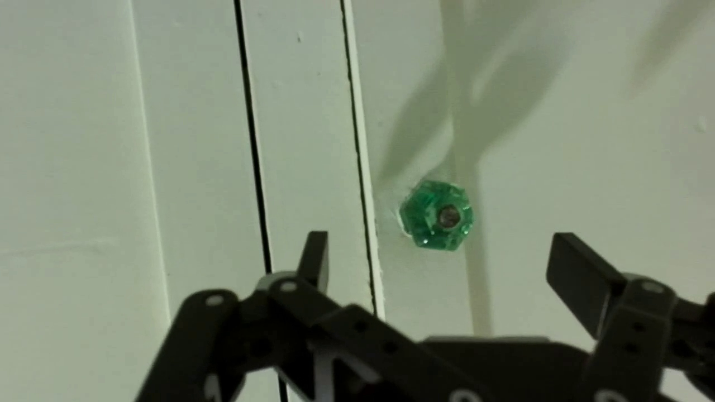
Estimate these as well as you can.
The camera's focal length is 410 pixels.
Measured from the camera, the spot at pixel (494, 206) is 0.21 m away.
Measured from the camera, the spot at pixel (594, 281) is 0.13 m away.
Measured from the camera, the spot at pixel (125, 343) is 0.17 m away.
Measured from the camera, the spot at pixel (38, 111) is 0.16 m away.
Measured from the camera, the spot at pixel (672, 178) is 0.23 m away.
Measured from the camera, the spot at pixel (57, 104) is 0.17 m away.
